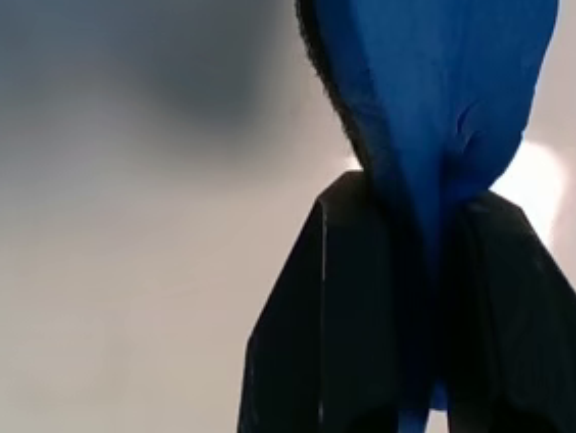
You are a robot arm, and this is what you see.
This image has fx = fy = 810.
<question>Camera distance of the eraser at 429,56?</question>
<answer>about 10.3 centimetres</answer>
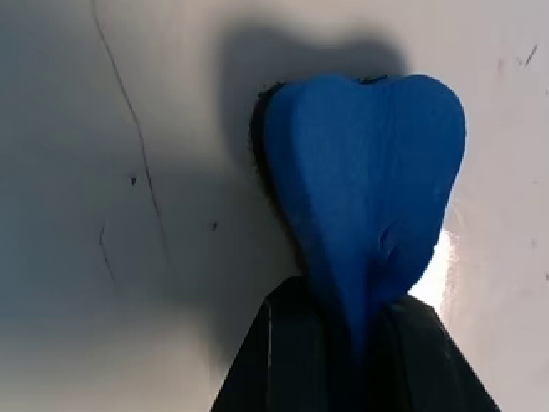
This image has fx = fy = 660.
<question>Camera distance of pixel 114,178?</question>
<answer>about 11.5 centimetres</answer>
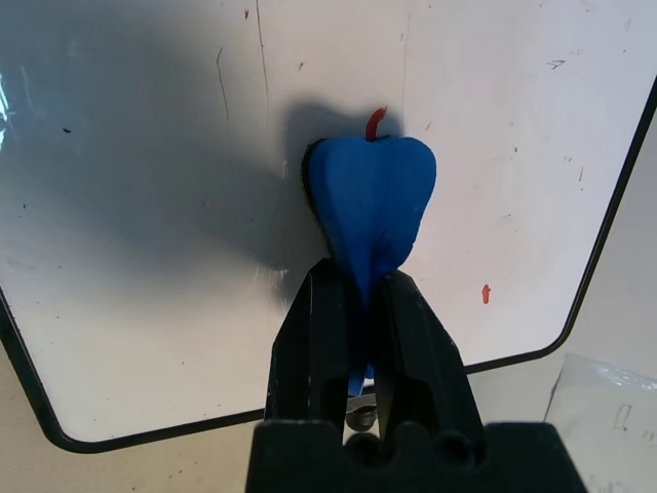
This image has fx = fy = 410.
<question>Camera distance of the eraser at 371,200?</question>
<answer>about 10.5 centimetres</answer>
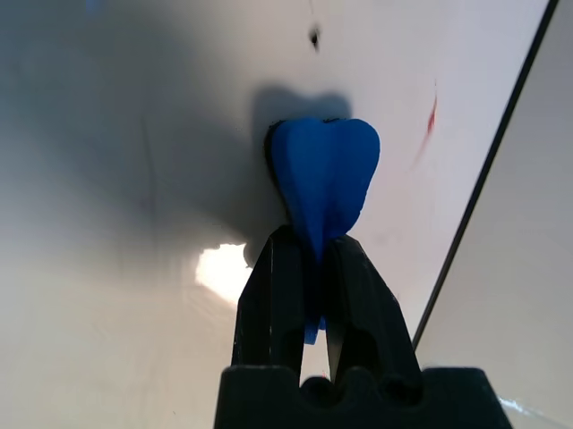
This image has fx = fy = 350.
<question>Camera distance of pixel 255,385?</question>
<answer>about 6.1 centimetres</answer>
